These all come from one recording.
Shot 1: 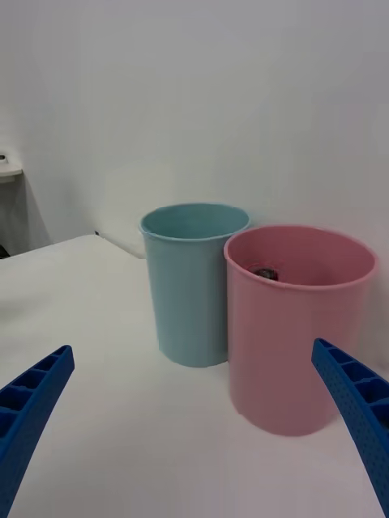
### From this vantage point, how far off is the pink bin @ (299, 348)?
As far as I can tell, the pink bin @ (299, 348) is 32.6 cm from the camera.

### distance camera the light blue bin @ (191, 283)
From the lens, the light blue bin @ (191, 283) is about 42.9 cm away.

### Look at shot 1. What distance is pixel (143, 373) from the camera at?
In camera coordinates, pixel (143, 373) has a depth of 49.3 cm.

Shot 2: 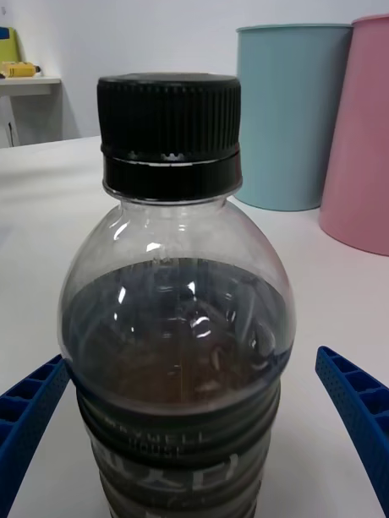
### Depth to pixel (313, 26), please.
Pixel (313, 26) appears at a camera distance of 36.2 cm.

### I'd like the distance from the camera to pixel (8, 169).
The estimated depth of pixel (8, 169) from the camera is 65.9 cm.

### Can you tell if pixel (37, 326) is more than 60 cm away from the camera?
No.

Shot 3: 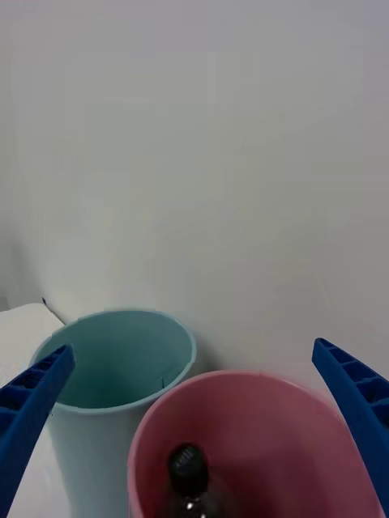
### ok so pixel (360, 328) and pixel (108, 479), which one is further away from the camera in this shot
Between pixel (360, 328) and pixel (108, 479), the greater distance from the camera belongs to pixel (108, 479).

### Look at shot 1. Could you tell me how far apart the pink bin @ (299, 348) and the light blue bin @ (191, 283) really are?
From the pink bin @ (299, 348) to the light blue bin @ (191, 283) it is 16.2 cm.

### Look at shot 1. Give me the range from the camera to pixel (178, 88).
Pixel (178, 88) is at a depth of 54.4 cm.

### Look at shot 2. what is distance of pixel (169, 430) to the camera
The depth of pixel (169, 430) is 7.9 cm.

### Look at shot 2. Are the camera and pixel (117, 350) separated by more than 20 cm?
No.

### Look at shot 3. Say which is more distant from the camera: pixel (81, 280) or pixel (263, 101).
Of pixel (81, 280) and pixel (263, 101), the one with the larger depth is pixel (81, 280).

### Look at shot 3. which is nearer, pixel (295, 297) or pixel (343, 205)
Depth-wise, of pixel (295, 297) and pixel (343, 205), the nearer is pixel (343, 205).

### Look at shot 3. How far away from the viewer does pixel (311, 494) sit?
Measured from the camera, pixel (311, 494) is 26.3 cm away.

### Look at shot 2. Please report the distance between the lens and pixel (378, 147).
From where the picture was taken, pixel (378, 147) is about 33.2 cm away.

